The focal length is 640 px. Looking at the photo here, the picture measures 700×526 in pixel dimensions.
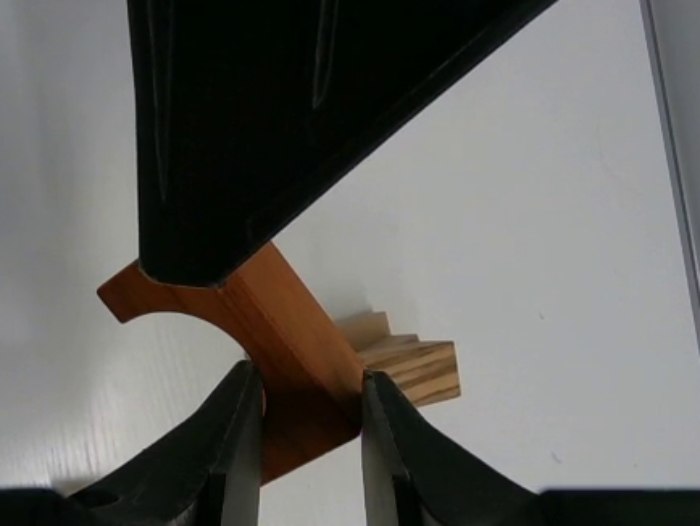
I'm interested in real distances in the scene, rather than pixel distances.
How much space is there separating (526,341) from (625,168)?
0.640 ft

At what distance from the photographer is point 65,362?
0.296 meters

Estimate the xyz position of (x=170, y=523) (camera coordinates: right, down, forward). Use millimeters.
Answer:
(-18, 26, 60)

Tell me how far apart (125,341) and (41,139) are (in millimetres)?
106

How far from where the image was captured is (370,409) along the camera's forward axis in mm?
118

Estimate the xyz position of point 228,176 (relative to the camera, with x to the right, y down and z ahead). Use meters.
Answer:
(-0.018, -0.013, 0.094)

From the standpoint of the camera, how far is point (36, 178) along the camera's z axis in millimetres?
300

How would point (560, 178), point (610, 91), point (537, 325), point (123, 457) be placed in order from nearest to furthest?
point (123, 457), point (537, 325), point (560, 178), point (610, 91)

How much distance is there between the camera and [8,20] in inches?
11.87

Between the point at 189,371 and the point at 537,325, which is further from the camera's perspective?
the point at 537,325

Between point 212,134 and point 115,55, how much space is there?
0.273 metres

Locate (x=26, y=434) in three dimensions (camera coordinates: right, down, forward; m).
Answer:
(-0.151, 0.080, 0.284)

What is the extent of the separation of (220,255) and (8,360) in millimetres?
235

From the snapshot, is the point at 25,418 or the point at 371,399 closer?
the point at 371,399

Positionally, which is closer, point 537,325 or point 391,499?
point 391,499

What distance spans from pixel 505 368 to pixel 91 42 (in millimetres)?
333

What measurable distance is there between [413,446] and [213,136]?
0.054 meters

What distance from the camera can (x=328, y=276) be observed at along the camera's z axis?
1.253 feet

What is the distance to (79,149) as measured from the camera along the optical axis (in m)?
0.312

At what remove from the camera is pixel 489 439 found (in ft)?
1.436

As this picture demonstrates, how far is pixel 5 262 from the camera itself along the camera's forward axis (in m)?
0.288

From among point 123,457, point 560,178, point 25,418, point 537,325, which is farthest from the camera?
point 560,178

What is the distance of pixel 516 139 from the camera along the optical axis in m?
0.485
